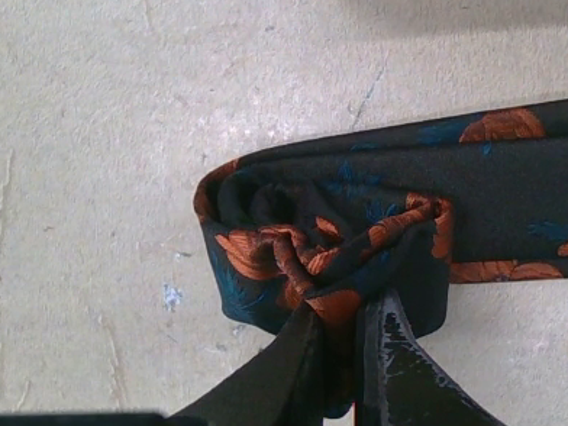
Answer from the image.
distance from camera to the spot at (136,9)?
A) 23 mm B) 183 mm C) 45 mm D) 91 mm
B
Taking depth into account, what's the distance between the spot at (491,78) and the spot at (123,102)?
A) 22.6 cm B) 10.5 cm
B
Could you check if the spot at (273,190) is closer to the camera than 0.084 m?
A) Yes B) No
B
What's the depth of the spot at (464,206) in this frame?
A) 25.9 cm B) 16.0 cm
B
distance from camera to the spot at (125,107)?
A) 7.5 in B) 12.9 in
A
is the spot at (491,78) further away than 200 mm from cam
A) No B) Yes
A
